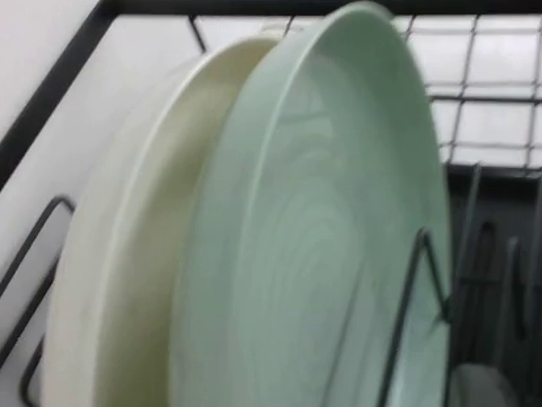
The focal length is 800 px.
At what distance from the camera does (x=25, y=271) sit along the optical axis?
32.5 cm

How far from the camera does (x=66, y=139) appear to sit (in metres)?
0.34

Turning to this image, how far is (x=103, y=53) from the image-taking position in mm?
364

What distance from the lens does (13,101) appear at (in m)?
0.32

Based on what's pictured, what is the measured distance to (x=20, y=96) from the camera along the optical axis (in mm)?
319

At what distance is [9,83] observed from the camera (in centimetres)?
31.4

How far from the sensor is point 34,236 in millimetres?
325
